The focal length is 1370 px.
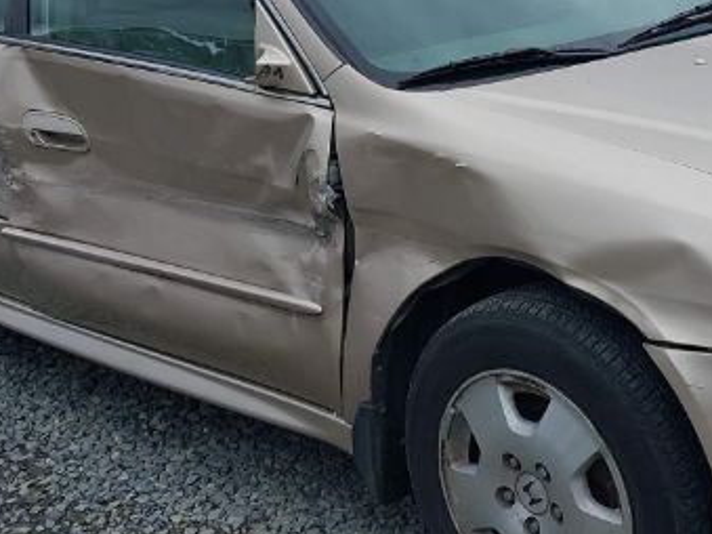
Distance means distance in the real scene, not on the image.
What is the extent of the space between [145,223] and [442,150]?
89 centimetres

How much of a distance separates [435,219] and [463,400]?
326 mm

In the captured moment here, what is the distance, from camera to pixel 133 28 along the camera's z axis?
313cm

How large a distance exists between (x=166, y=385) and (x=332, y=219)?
74 cm

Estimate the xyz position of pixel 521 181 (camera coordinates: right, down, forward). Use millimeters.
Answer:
(281, -144, 2302)

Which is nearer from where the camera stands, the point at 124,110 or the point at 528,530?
the point at 528,530

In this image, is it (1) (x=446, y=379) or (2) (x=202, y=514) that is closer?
(1) (x=446, y=379)

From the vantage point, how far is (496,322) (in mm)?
2340

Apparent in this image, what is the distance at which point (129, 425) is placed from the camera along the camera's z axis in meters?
3.67

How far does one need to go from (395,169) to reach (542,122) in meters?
0.29

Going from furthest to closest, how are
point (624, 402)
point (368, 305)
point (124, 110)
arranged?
point (124, 110), point (368, 305), point (624, 402)

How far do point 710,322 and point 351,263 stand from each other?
805mm

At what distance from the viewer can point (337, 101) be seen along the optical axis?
103 inches

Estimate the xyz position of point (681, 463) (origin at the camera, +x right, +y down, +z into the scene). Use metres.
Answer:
(0.51, 0.31, 2.13)

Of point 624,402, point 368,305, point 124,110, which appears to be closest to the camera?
point 624,402

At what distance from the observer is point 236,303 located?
288cm

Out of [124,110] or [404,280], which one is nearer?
[404,280]

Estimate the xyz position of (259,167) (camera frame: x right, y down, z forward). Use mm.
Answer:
(-192, -202, 2776)

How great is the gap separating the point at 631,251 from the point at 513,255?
0.24 m

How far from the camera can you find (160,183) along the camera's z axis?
3.01 metres

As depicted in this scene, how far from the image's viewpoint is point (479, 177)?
2361 mm

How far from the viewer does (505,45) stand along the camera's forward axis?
2.76 meters

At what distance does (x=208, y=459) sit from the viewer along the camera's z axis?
3.43 meters
